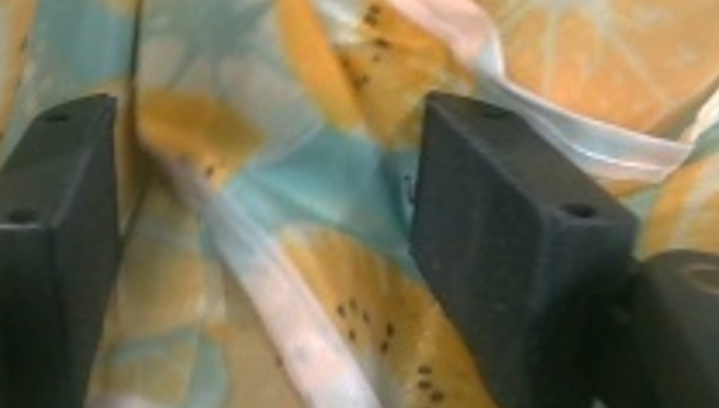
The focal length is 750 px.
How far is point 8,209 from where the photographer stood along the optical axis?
75 mm

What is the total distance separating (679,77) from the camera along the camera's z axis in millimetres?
113

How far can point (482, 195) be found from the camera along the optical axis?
0.312 feet

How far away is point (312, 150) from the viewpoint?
0.369ft

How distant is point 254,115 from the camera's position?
110 mm

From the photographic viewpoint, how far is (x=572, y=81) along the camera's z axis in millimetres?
111

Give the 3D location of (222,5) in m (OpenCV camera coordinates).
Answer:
(-0.020, -0.029, 0.107)

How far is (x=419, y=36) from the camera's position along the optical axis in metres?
0.11

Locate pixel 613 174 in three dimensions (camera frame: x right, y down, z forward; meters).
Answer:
(0.034, -0.004, 0.110)

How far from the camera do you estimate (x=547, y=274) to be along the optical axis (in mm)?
85

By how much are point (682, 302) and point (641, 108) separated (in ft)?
0.14

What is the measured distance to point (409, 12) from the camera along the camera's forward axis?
0.11 meters

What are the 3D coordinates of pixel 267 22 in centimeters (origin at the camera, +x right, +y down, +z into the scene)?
(-1.4, -2.8, 11.4)
